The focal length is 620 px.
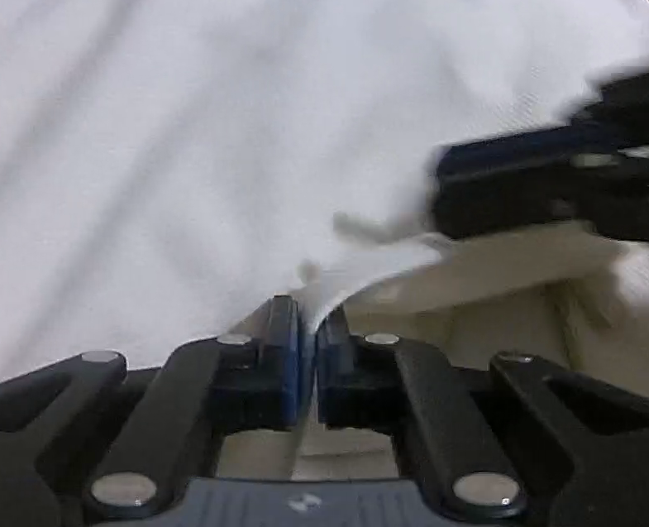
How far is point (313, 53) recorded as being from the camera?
232 mm

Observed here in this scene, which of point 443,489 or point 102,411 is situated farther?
point 102,411

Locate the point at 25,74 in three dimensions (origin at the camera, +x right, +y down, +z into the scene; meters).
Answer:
(-0.100, -0.061, 0.182)

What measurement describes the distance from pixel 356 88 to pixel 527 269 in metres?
0.096

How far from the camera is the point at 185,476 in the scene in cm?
7.3

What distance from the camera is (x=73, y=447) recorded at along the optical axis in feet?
0.249

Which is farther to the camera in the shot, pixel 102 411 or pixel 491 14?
pixel 491 14

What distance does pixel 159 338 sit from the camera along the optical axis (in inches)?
6.10

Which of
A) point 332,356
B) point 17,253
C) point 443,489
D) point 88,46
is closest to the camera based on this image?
point 443,489

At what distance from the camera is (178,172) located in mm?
183

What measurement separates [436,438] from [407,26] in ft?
0.739

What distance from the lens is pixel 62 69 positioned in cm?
18.9

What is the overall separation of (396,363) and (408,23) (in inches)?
7.92

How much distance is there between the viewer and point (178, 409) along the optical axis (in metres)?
0.084

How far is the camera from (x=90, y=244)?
161 millimetres

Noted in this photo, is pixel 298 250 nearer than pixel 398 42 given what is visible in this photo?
Yes

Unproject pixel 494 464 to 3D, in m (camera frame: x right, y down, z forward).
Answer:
(0.021, 0.025, 0.072)

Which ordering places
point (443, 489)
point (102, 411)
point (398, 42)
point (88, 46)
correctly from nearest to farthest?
point (443, 489) < point (102, 411) < point (88, 46) < point (398, 42)

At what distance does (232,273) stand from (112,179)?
1.80 inches

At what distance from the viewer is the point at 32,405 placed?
0.084 m

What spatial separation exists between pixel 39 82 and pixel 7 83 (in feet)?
0.036

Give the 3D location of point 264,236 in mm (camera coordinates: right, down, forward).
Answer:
(-17, -8, 182)
